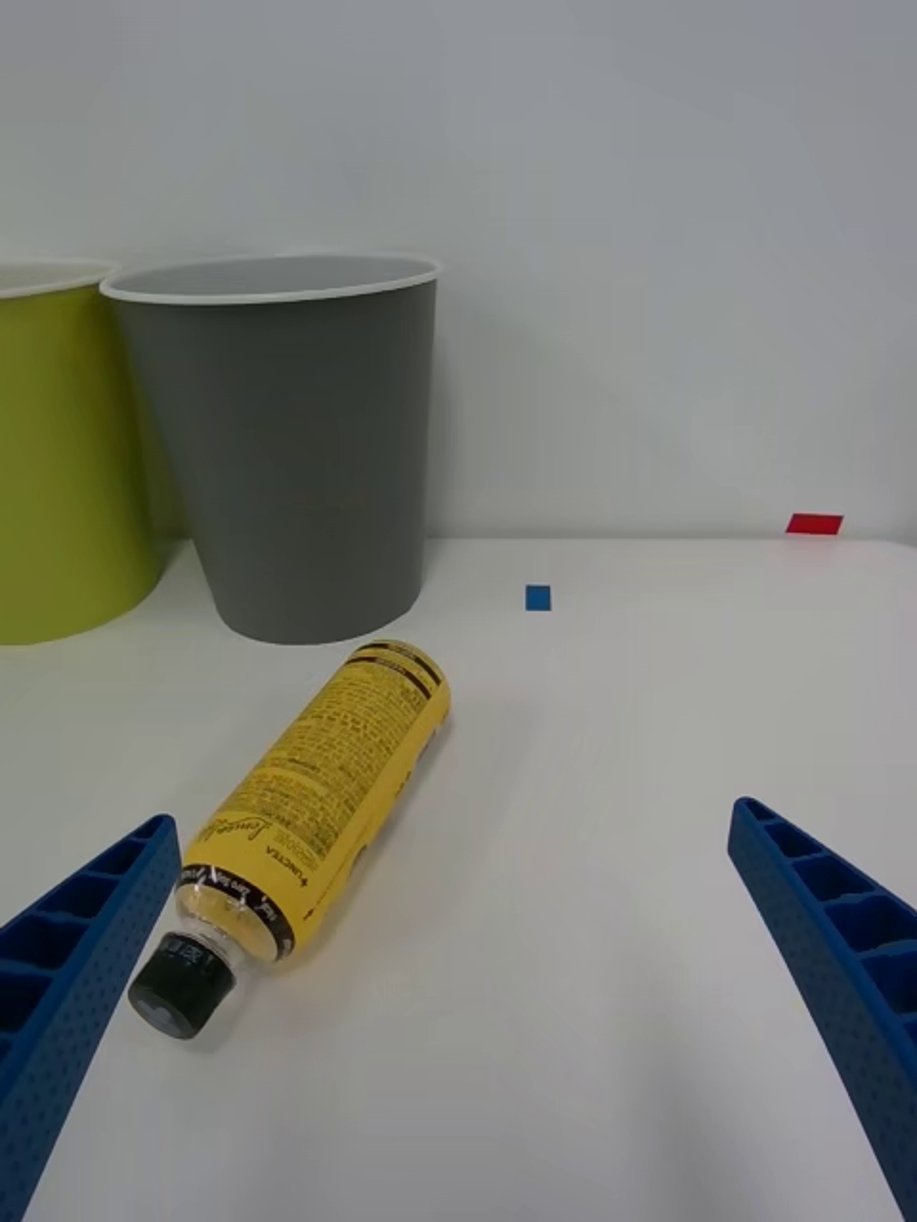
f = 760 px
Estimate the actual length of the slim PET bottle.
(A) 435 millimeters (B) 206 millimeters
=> B
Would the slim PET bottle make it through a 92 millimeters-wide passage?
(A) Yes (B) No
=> A
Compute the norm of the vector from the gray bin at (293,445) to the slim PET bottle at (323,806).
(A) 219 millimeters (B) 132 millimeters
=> A
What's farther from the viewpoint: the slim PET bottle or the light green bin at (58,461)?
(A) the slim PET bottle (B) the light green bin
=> B
